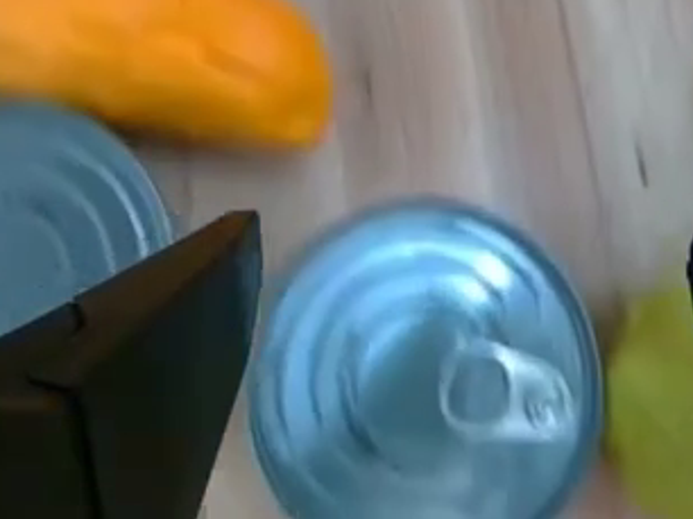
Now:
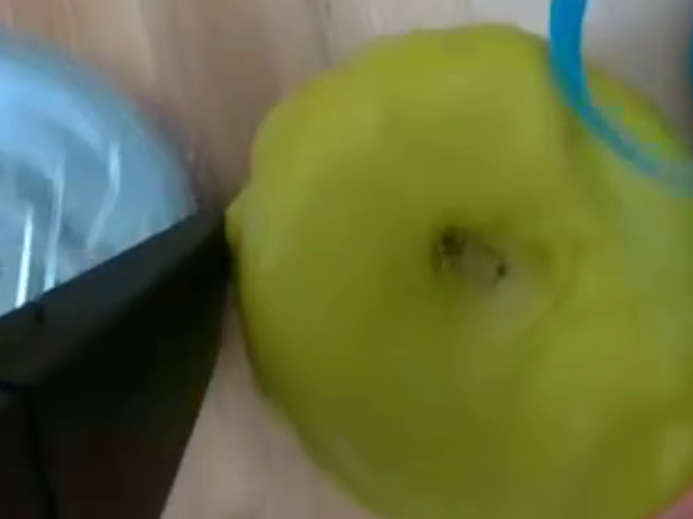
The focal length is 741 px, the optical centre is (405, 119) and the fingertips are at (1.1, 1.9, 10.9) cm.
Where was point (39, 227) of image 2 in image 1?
[492, 334]
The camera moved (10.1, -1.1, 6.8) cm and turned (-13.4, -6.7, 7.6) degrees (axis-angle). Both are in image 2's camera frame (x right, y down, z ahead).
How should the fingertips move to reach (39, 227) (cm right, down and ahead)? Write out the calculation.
Same point in image 1: (492, 334)
Lens distortion: small
Corrected for the turn = (492, 334) rotated by (13.4, 6.7, -7.6) degrees = (593, 139)
Disparity in x = 593 - 39 = 554 px
Pixels from centre = 593 - 405 = 188 px
Depth = (focal length × move right - pixels from centre × move ahead) / disparity = (741 × 10.1 - 188 × 6.8) / 554 = (7484.1 - 1278.4) / 554 = 6205.7 / 554 = 11.2 cm
Right of the camera = (x - centre x) × depth / focal length = (39 - 405) × 11.2 / 741 = -5.5 cm
Down from the camera = (y - centre y) × depth / focal length = (227 - 119) × 11.2 / 741 = 1.6 cm
From the fingertips = (right, down, depth) - fingertips = (-5.5, 1.6, 11.2) - (1.1, 1.9, 10.9) = (-6.6, -0.3, 0.3) cm
If I closed now, would that point be between the fingertips? no
